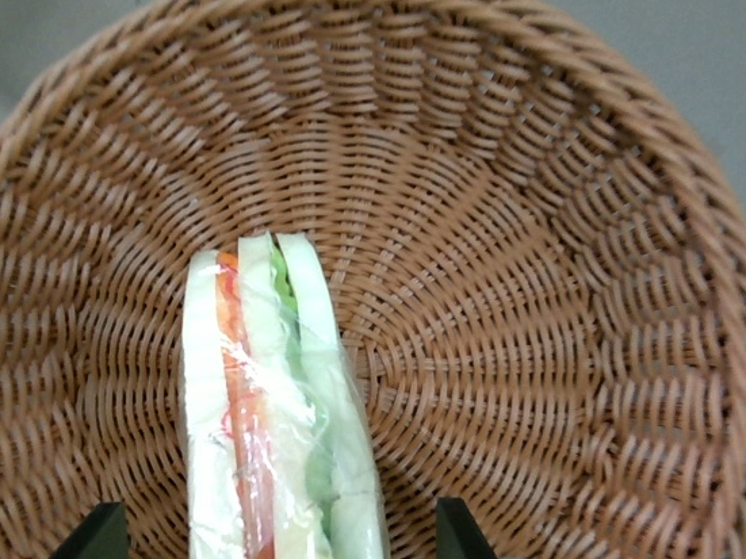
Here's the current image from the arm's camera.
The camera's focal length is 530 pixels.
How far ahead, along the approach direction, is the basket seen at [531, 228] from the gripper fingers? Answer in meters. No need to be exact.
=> 0.06 m
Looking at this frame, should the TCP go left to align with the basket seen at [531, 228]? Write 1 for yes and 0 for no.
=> 0
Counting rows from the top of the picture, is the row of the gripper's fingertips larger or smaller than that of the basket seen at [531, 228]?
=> larger
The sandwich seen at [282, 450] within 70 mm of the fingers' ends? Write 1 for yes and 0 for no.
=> 1
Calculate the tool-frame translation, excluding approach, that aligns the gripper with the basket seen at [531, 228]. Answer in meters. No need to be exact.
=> right: 0.10 m, then up: 0.08 m
